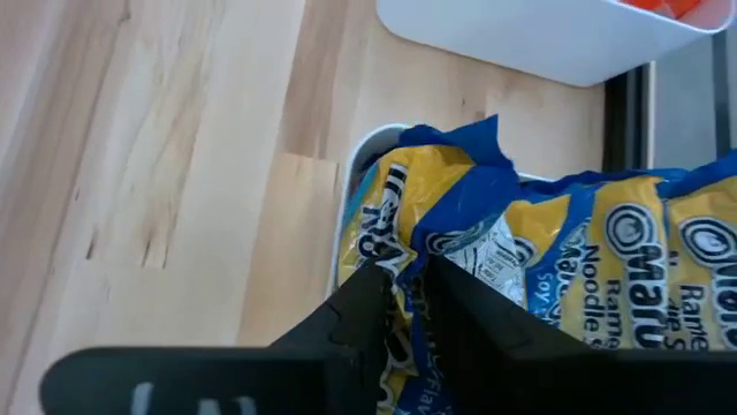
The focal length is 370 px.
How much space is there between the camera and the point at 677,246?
0.538 ft

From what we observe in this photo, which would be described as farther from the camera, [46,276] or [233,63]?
[233,63]

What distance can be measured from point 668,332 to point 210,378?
0.639 feet

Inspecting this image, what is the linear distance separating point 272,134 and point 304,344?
0.615 ft

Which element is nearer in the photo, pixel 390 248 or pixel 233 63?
pixel 390 248

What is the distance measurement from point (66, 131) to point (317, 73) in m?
0.145

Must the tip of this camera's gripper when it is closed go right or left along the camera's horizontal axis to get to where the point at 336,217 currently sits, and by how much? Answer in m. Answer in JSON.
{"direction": "left", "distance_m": 0.034}

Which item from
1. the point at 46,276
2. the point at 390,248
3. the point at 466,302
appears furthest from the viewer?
the point at 46,276

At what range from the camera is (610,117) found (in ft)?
0.897

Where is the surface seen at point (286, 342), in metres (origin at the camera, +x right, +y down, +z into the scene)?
(-0.014, 0.021, 0.059)

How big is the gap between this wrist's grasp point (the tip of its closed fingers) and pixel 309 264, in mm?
123

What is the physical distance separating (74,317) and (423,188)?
7.96 inches

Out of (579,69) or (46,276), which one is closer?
(46,276)

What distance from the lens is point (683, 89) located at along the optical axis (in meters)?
0.275

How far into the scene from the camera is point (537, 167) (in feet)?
0.860

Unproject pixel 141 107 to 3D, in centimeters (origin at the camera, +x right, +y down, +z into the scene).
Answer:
(-13.5, -5.9, 21.2)

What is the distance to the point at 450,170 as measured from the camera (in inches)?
3.92

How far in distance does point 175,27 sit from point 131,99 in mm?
52

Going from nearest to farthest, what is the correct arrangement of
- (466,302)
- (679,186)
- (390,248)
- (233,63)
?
(466,302), (390,248), (679,186), (233,63)

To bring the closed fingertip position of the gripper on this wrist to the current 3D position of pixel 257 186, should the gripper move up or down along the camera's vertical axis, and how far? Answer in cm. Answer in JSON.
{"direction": "up", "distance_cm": 3.2}

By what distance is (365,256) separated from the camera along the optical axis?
101 mm

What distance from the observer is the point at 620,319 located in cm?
15.7

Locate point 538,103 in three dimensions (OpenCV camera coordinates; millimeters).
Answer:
(118, -77, 269)

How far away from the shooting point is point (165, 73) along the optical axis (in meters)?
0.217

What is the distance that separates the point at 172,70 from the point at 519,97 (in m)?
0.230

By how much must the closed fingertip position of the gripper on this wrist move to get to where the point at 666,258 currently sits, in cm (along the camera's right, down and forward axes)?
(11.0, 0.2, 4.4)

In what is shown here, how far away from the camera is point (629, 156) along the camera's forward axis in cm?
26.0
